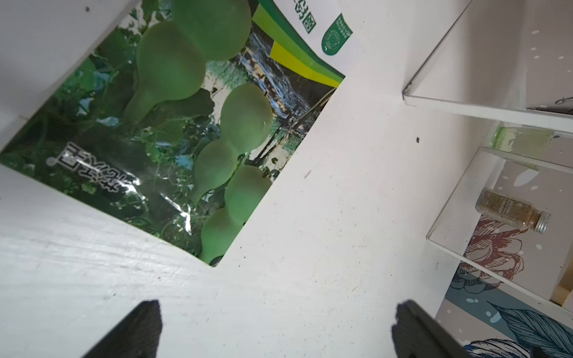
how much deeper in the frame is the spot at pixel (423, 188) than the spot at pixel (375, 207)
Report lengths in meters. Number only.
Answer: 0.08
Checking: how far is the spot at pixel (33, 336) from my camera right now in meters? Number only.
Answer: 0.12
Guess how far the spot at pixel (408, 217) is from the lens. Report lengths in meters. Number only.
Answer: 0.38
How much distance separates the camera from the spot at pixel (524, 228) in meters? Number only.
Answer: 0.58
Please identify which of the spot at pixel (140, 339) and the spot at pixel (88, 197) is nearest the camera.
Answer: spot at pixel (140, 339)
